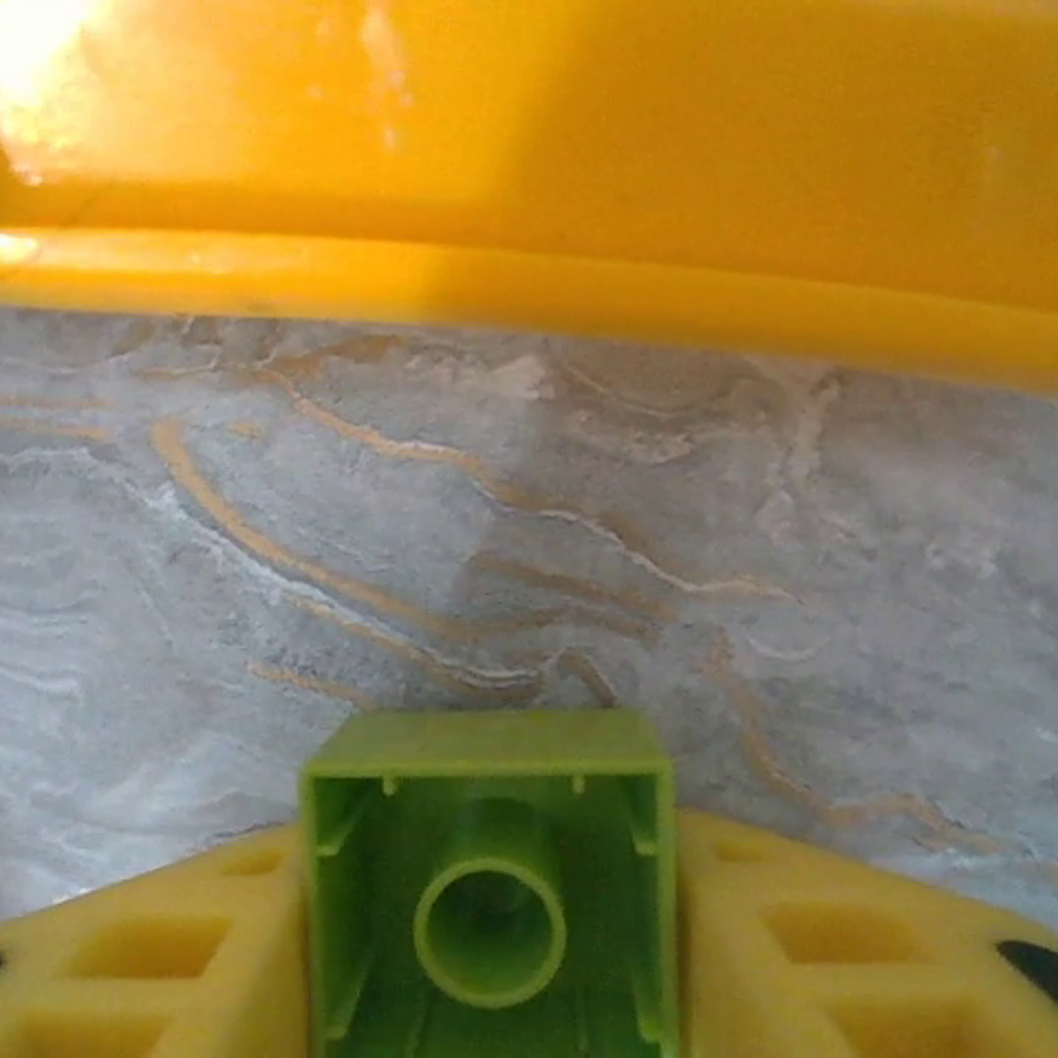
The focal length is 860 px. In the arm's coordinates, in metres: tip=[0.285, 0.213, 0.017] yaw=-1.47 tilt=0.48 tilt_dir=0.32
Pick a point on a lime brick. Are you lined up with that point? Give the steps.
Lime brick: at (490, 902)
Going straight down, the gripper lands at: (497, 855)
Offset right in the picture ≈ 0.000 m
Offset up in the picture ≈ -0.002 m
Picture right, in the arm's axes = (cos(yaw), sin(yaw)) = (cos(-1.47), sin(-1.47)) = (0.101, -0.995)
Picture up, in the arm's axes = (-sin(yaw), cos(yaw)) = (0.995, 0.101)
Move = offset right · picture right + offset up · picture up = 0.000 · (0.101, -0.995) + (-0.002) · (0.995, 0.101) = (-0.002, 0.000) m
Target = tip + move = (0.285, 0.213) + (-0.002, 0.000) = (0.283, 0.213) m
Distance to move = √((-0.002)² + 0.000²) = 0.002 m
Lined up (within 0.02 m)? 0.002 < 0.02, so yes
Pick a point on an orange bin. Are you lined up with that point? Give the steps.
Orange bin: at (444, 243)
Going straight down, the gripper lands at: (497, 855)
Offset right in the picture ≈ 0.002 m
Offset up in the picture ≈ 0.055 m
Picture right, in the arm's axes = (cos(yaw), sin(yaw)) = (cos(-1.47), sin(-1.47)) = (0.101, -0.995)
Picture up, in the arm's axes = (-sin(yaw), cos(yaw)) = (0.995, 0.101)
Move = offset right · picture right + offset up · picture up = 0.002 · (0.101, -0.995) + 0.055 · (0.995, 0.101) = (0.055, 0.004) m
Target = tip + move = (0.285, 0.213) + (0.055, 0.004) = (0.340, 0.217) m
Distance to move = √(0.055² + 0.004²) = 0.055 m
Lined up (within 0.02 m)? 0.055 ≥ 0.02, so no
